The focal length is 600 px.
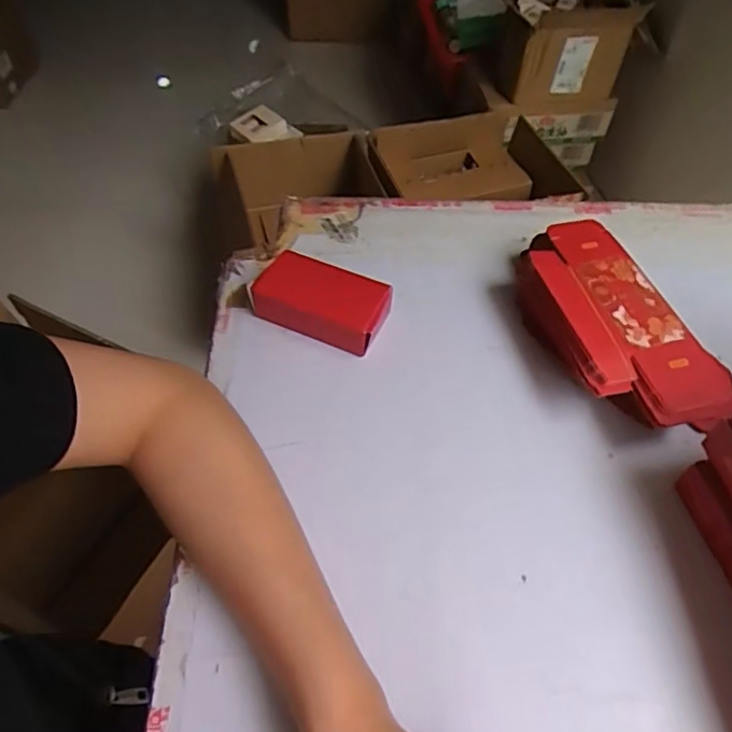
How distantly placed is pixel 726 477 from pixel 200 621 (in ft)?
1.017

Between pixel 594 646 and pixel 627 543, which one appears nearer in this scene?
pixel 594 646

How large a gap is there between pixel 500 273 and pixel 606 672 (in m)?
0.308

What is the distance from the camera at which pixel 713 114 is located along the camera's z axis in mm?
1550

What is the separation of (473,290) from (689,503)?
0.227 metres

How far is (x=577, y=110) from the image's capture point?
1599 mm

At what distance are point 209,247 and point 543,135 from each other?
0.994m

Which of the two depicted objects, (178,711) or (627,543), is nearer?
(178,711)

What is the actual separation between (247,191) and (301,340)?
1.077 meters

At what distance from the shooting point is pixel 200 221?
167.4 cm

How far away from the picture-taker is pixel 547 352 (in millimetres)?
461

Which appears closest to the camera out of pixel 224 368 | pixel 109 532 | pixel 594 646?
pixel 594 646

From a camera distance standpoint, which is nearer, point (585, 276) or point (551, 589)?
point (551, 589)

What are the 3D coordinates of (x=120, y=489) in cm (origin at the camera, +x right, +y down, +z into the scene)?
(-45.7, 22.9, 112.0)

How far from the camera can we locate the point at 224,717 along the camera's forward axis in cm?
29.8

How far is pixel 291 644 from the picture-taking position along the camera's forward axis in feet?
0.919

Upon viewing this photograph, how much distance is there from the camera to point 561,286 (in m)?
0.434

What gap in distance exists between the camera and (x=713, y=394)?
1.270 ft

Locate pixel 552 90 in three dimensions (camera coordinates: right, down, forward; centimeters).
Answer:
(48.1, -70.8, 155.1)

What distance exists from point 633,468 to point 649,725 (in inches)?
5.97

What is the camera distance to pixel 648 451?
411mm

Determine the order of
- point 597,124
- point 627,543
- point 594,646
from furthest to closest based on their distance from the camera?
1. point 597,124
2. point 627,543
3. point 594,646

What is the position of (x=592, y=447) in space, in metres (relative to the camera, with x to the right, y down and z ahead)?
(0.153, 0.055, 0.407)
